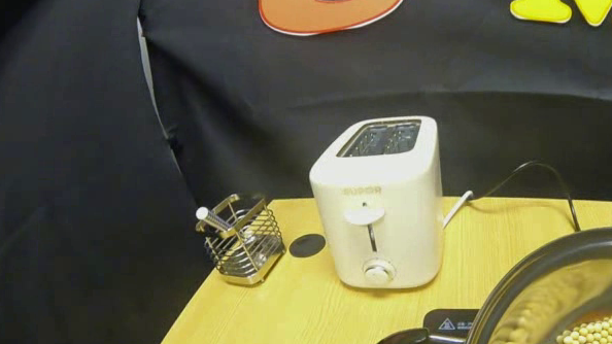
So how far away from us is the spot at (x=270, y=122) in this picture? 62.1 centimeters from the camera.
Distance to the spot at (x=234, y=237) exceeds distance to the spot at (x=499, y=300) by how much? My estimate is 25.0 centimeters.
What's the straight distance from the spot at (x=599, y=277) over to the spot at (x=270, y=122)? Approximately 57.5 centimeters.
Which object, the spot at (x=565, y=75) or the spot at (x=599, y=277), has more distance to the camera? The farther one is the spot at (x=565, y=75).
